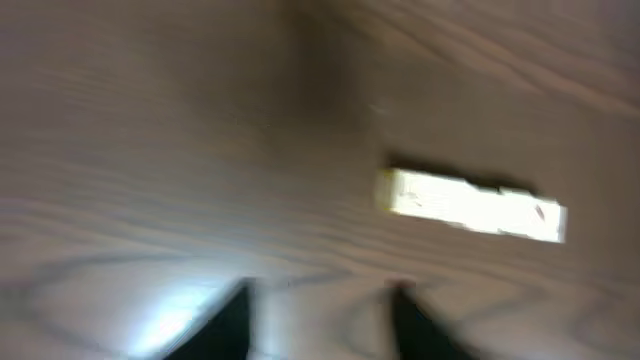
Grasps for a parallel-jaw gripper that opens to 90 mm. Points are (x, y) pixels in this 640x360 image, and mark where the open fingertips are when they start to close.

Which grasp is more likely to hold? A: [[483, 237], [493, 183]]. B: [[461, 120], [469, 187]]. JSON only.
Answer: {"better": "A", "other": "finger_hits_object"}

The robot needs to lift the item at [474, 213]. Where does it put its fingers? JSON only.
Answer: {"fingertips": [[457, 239], [466, 175]]}

